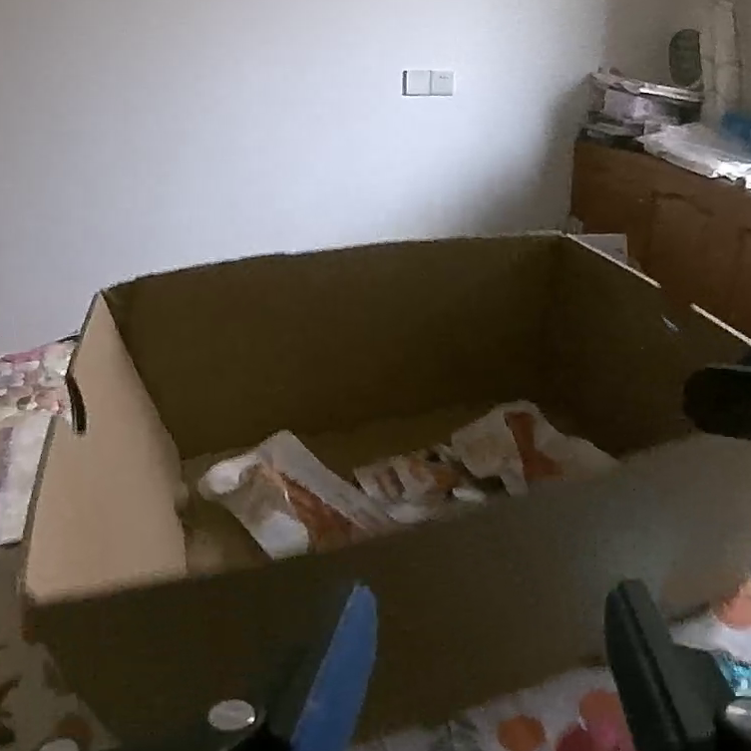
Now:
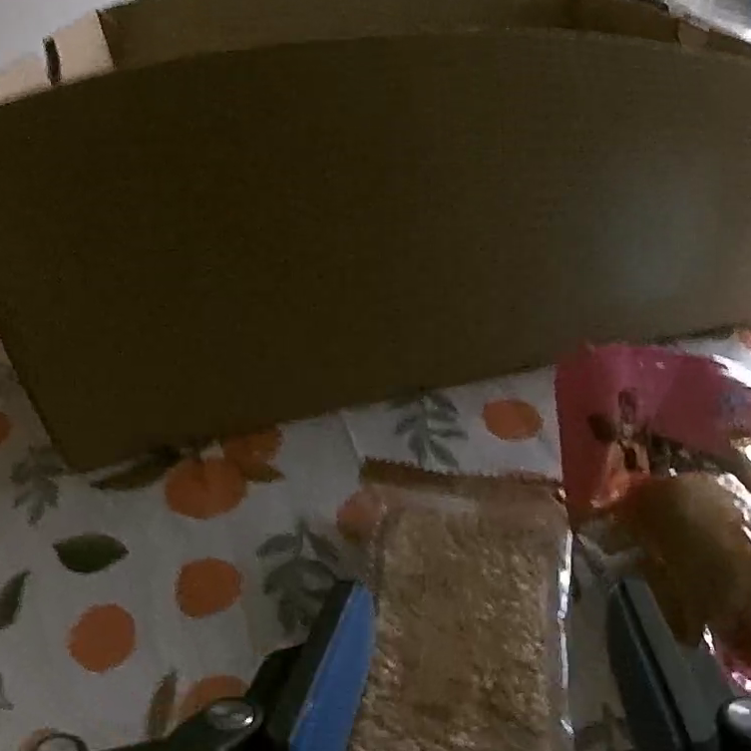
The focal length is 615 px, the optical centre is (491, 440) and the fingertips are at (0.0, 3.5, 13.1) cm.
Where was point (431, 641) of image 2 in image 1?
out of view
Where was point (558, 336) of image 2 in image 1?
[557, 647]
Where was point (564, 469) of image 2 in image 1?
out of view
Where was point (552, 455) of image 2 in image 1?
out of view
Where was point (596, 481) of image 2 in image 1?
out of view
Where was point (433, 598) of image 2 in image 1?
out of view
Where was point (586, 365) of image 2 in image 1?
[579, 733]
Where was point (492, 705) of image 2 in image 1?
out of view
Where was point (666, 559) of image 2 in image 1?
out of view
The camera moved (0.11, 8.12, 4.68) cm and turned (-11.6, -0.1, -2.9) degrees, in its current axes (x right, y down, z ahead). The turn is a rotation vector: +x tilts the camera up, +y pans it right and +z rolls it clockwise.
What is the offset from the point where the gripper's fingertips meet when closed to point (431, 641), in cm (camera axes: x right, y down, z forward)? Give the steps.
In image 1: out of view, so can't triangulate
Estimated depth ≈ 13.1 cm
Right of the camera ≈ -1.3 cm
Down from the camera ≈ 4.5 cm
From the fingertips = (right, down, depth) − fingertips = (-1.3, 4.5, 13.1) − (0.0, 3.5, 13.1) = (-1.3, 1.0, 0.0) cm
Is that point where the fingertips would close? yes
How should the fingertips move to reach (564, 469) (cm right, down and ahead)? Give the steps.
In image 1: out of view, so can't triangulate
Estimated depth ≈ 15.9 cm
Right of the camera = (x − centre x) × depth / focal length = (564 − 491) × 15.9 / 615 = 1.9 cm
Down from the camera = (y − centre y) × depth / focal length = (469 − 440) × 15.9 / 615 = 0.7 cm
From the fingertips = (right, down, depth) − fingertips = (1.9, 0.7, 15.9) − (0.0, 3.5, 13.1) = (1.9, -2.8, 2.8) cm
Is that point where the fingertips would close? no
